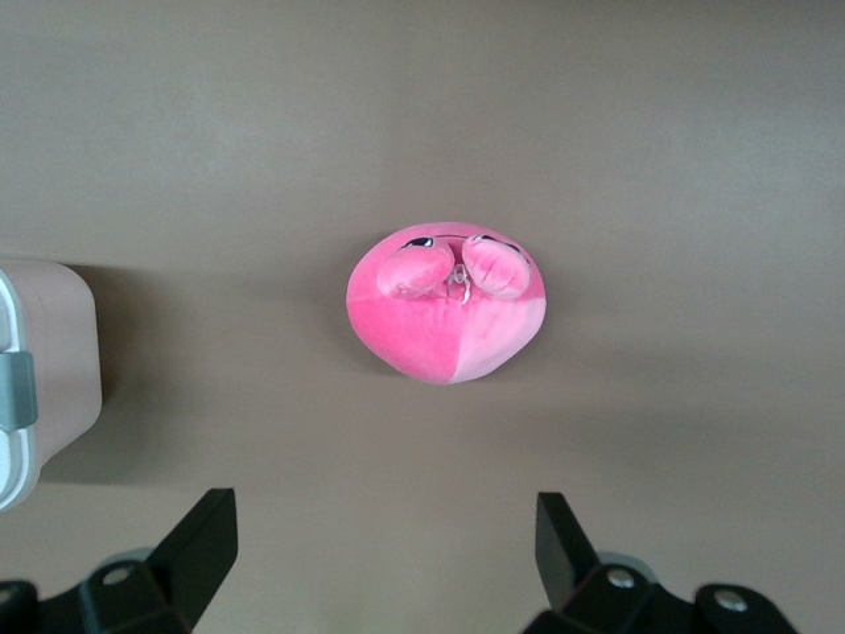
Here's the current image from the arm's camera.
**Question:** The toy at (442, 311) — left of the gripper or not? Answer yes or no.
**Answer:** No.

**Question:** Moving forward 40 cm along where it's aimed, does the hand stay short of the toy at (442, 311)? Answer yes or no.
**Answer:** No.

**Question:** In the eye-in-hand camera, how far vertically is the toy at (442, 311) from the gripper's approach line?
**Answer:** Up by 3.8 cm.

